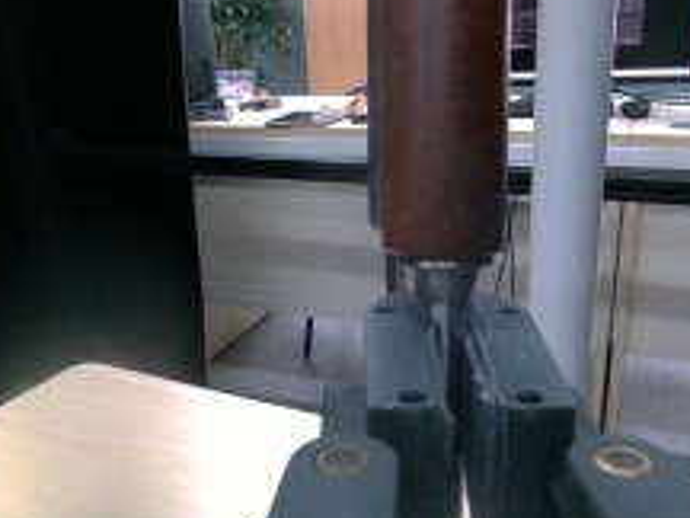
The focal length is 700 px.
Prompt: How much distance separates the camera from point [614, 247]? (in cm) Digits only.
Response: 145.9

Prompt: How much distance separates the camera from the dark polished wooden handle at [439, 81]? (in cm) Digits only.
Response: 9.6

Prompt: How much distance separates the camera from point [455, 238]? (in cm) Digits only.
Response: 9.9

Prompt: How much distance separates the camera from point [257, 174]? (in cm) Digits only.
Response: 132.6

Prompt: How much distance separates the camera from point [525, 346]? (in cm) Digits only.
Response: 9.0

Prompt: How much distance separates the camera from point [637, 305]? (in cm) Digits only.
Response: 147.5

